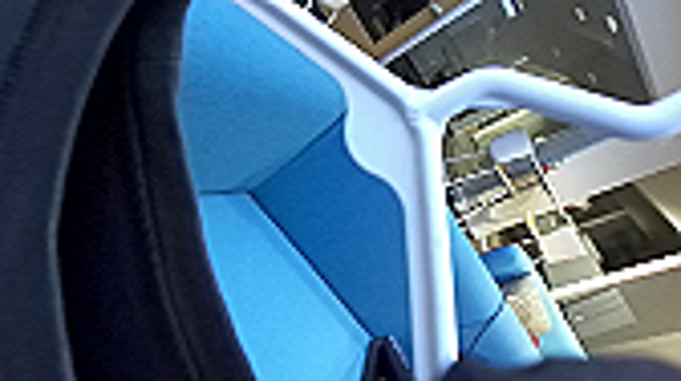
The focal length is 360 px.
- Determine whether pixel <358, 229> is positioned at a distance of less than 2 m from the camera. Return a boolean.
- True
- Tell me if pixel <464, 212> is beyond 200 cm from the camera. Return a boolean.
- True
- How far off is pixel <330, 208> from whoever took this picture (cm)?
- Approximately 80.4 cm.
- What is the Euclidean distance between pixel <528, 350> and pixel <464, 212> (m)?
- About 2.980 m.
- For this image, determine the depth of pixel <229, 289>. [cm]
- Looks like 65.7 cm.
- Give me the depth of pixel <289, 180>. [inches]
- I'd estimate 31.3 in.
